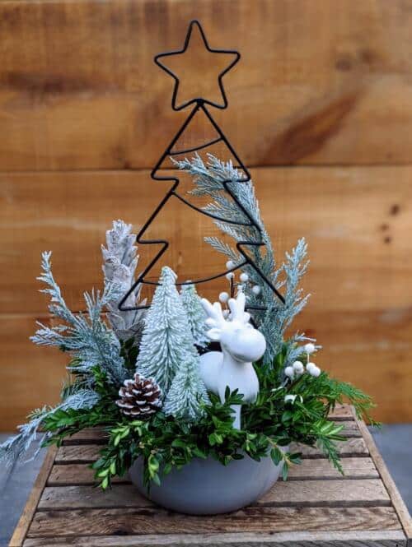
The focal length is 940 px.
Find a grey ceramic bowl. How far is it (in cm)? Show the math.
Position in the image: (210, 485)
Edge pixels: (139, 490), (276, 479)
Apparent span = sqrt((276 - 139)^2 + (490 - 479)^2) = 137 px
Real span: about 16.1 cm
Distance = focal length * real span / apparent span = 940 * 16.1 / 137 = 110.5 cm
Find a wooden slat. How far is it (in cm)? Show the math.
Position in the image: (206, 523)
Edge pixels: (31, 526), (397, 520)
Apparent span = sqrt((397 - 31)^2 + (526 - 520)^2) = 366 px
Real span: about 43.5 cm
Distance = focal length * real span / apparent span = 940 * 43.5 / 366 = 111.7 cm
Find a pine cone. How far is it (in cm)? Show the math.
Position in the image: (139, 396)
Edge pixels: (117, 405), (160, 389)
Apparent span = sqrt((160 - 117)^2 + (405 - 389)^2) = 46 px
Real span: about 5.3 cm
Distance = focal length * real span / apparent span = 940 * 5.3 / 46 = 108.3 cm
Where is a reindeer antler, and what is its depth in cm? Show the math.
Position in the image: (239, 308)
Edge pixels: (237, 293), (242, 322)
Apparent span = sqrt((242 - 237)^2 + (322 - 293)^2) = 29 px
Real span: about 3.5 cm
Distance = focal length * real span / apparent span = 940 * 3.5 / 29 = 113.4 cm
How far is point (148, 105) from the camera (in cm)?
174.5
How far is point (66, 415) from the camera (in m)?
1.130
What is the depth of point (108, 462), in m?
1.070
